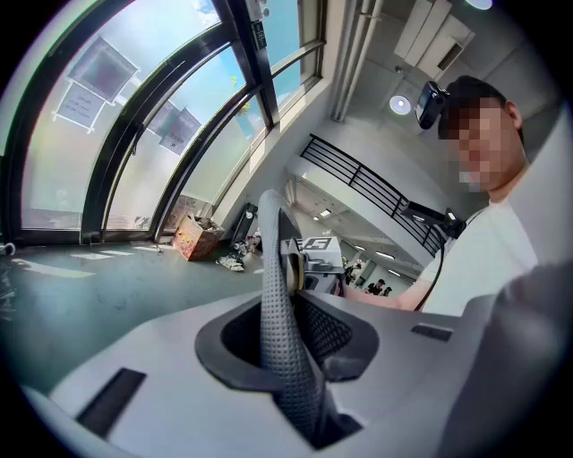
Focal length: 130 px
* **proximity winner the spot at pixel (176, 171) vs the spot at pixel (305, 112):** the spot at pixel (176, 171)
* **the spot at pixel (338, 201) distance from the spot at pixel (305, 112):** 1.89 m
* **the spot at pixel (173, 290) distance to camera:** 0.91 m
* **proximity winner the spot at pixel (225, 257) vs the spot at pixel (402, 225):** the spot at pixel (225, 257)
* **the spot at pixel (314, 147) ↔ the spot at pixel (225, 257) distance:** 2.95 m
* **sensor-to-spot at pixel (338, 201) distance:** 2.84 m
